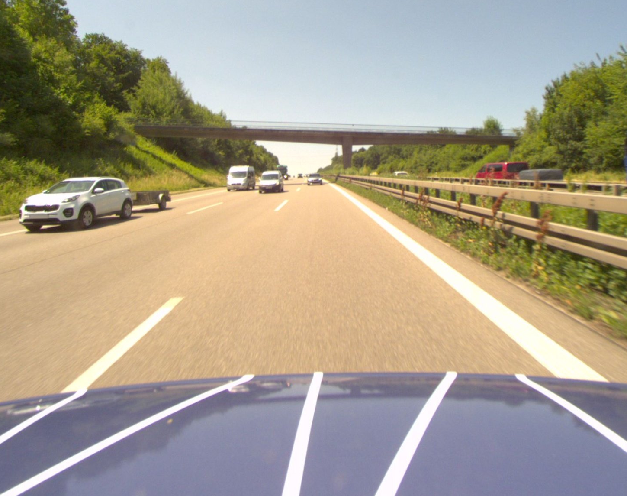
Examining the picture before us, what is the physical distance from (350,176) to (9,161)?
94.9 feet

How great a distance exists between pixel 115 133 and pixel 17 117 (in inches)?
448

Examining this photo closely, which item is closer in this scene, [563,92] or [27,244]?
[27,244]

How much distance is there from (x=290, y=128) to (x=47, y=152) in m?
30.1

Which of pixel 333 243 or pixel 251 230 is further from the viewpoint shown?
pixel 251 230

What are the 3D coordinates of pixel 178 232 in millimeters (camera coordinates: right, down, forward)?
(-4033, -510, 11910)

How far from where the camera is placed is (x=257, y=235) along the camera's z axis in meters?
10.7

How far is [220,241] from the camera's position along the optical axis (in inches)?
399

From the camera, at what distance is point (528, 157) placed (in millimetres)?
46809

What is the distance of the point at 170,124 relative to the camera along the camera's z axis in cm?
6242

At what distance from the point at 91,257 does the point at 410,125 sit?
171ft

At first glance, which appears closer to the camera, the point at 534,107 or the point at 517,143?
the point at 534,107

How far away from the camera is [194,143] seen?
67.3 meters

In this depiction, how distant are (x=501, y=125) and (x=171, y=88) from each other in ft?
194

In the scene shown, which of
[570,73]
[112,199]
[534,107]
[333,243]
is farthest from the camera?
[534,107]

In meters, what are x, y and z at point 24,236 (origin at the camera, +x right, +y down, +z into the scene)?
(-8.81, -0.41, 12.23)

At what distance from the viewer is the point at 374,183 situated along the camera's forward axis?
2464 centimetres

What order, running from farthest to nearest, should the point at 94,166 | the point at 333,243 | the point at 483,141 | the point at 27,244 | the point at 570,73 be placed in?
1. the point at 483,141
2. the point at 570,73
3. the point at 94,166
4. the point at 27,244
5. the point at 333,243

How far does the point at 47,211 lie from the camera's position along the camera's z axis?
12.1 metres

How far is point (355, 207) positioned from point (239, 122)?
3941 centimetres

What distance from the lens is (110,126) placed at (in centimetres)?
3875

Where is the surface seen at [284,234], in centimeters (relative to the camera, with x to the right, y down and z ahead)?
(-80, -42, 1074)

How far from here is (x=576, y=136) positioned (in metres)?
38.1
